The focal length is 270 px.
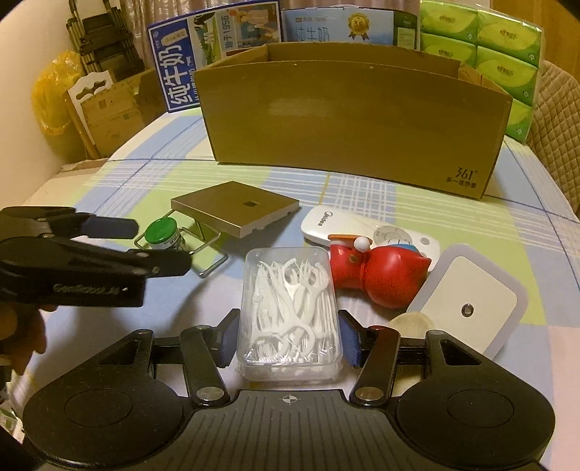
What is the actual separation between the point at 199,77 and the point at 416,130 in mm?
234

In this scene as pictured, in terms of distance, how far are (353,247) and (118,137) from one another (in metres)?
1.303

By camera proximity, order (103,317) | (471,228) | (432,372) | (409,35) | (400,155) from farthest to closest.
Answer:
(409,35) → (400,155) → (471,228) → (103,317) → (432,372)

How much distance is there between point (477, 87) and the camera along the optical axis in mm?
163

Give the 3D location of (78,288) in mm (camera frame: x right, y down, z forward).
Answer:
(-92, 16, 90)

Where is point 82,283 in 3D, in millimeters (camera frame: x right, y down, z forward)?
(-90, 14, 91)

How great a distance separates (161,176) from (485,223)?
0.398m

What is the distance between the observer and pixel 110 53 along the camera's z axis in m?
1.125

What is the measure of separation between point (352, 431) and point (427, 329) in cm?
9.6

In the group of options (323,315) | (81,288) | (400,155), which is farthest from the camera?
(400,155)

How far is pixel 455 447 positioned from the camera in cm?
3.5

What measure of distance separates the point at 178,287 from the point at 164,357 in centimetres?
13.0

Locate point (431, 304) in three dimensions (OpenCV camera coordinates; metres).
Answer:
(0.081, 0.031, 0.138)

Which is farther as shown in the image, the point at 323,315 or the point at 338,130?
the point at 338,130

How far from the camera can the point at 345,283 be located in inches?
6.76

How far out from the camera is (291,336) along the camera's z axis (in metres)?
0.126

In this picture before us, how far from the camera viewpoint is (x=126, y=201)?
30.0 cm

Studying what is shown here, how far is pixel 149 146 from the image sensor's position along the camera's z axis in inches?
16.20

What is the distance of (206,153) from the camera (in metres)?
0.360

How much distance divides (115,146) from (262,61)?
1.071 meters

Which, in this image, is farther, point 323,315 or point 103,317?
point 103,317

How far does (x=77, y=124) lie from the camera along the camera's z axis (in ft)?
3.087
